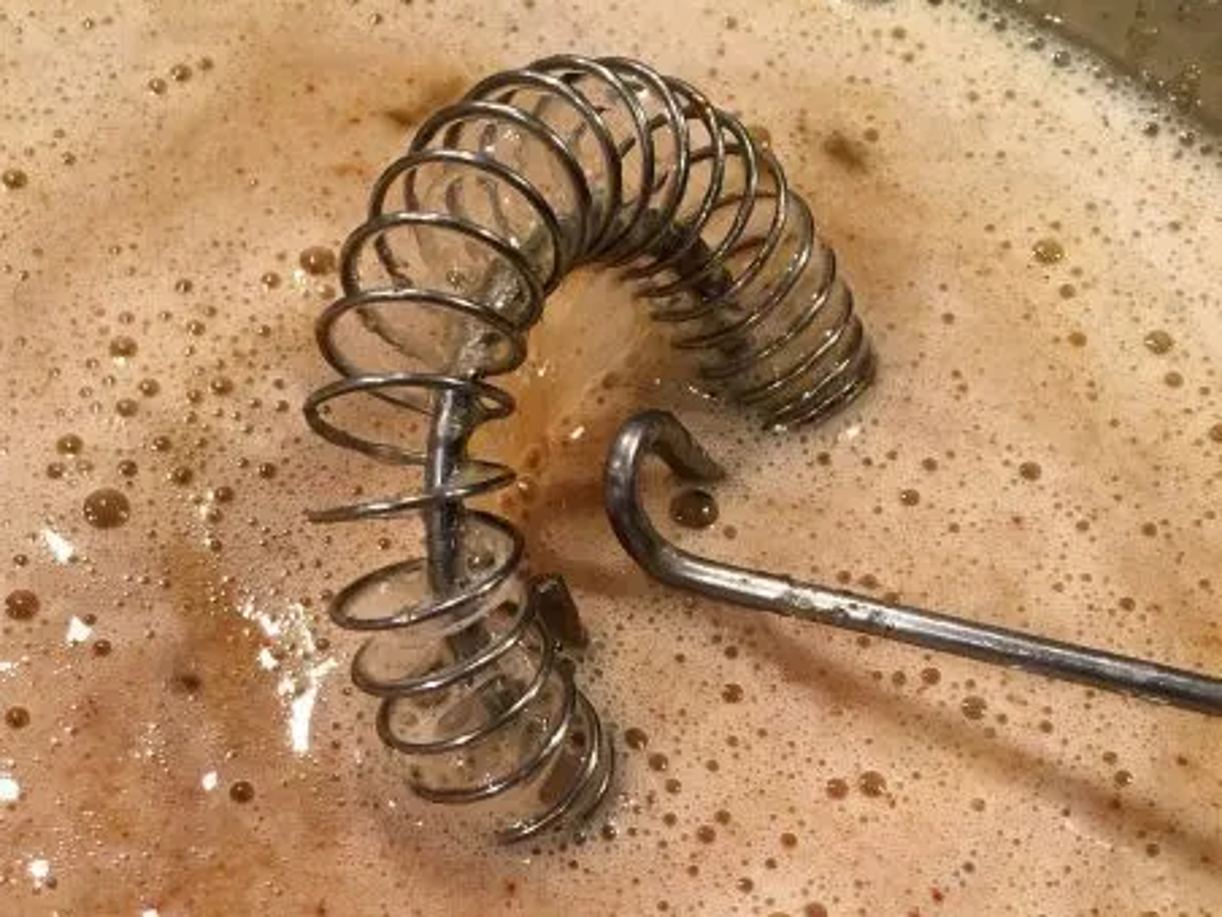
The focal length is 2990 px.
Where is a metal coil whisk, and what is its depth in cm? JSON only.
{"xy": [474, 328], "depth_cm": 24.2}
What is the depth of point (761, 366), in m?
0.265
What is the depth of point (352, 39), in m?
0.291
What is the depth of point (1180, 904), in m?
0.258
